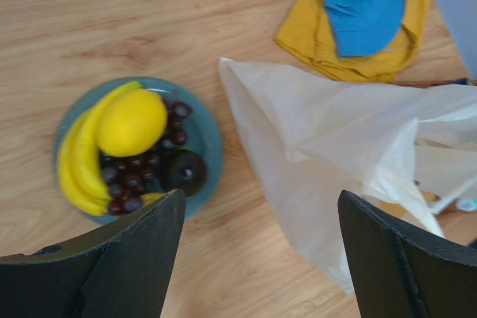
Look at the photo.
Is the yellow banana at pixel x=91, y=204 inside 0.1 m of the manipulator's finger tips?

No.

